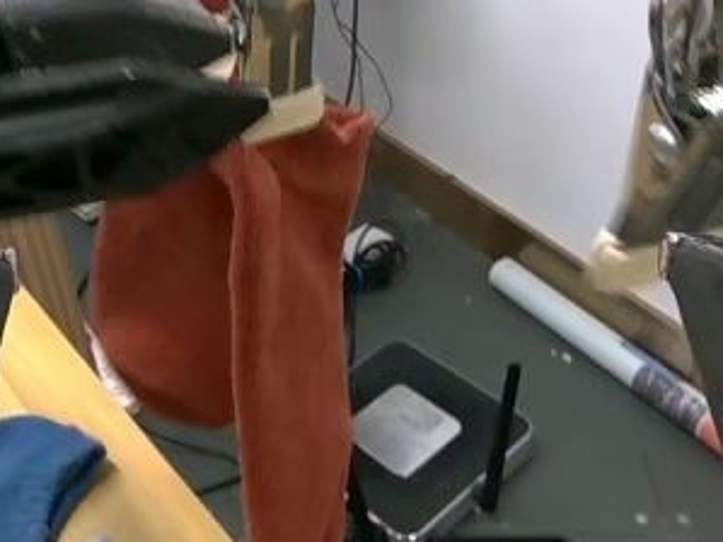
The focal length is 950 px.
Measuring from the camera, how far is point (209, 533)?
13.57 inches

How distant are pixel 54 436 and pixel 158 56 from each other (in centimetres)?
21.4

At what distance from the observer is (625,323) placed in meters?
1.42

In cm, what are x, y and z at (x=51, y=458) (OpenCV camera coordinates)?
(-11.7, 7.1, 35.9)

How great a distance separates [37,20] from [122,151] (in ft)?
0.16

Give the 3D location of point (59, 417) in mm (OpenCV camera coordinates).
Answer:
(-124, 61, 389)

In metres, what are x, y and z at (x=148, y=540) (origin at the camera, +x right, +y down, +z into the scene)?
(-0.076, 0.095, 0.342)

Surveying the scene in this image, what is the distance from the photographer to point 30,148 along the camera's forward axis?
0.16m

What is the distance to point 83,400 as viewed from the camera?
396 millimetres

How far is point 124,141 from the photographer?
6.51 inches

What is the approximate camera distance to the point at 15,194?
165 millimetres

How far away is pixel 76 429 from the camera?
1.228ft

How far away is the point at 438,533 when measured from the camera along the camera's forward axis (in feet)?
3.87

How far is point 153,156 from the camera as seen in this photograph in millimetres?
171
